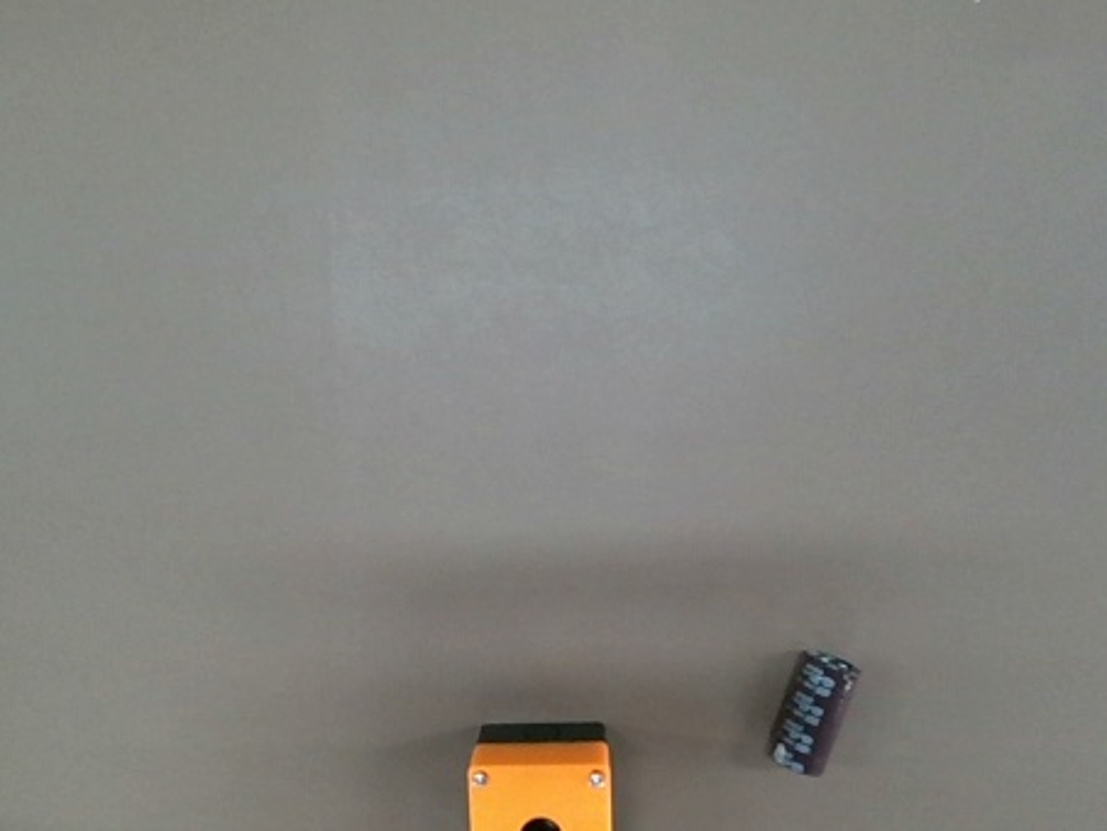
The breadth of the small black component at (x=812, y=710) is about 3.1 cm.
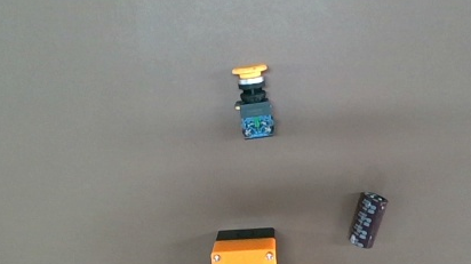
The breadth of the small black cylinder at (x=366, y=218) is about 3.2 cm.
